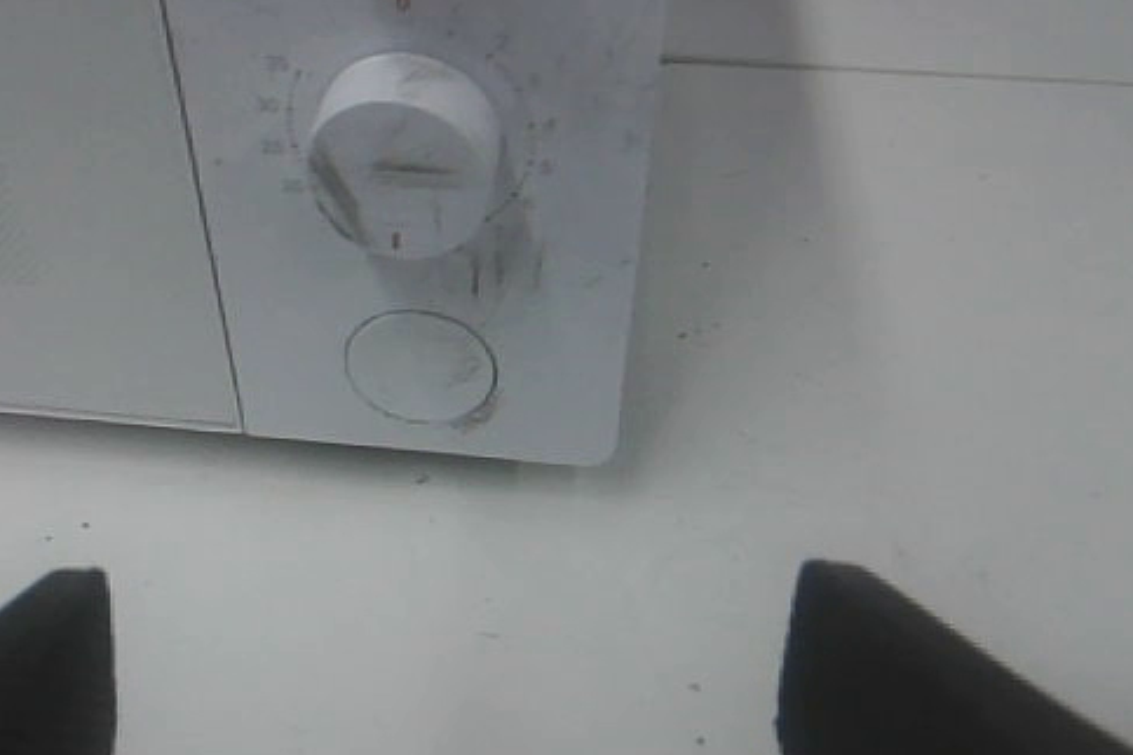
The round white knob located at (404,146) is approximately 3.6 centimeters in width.
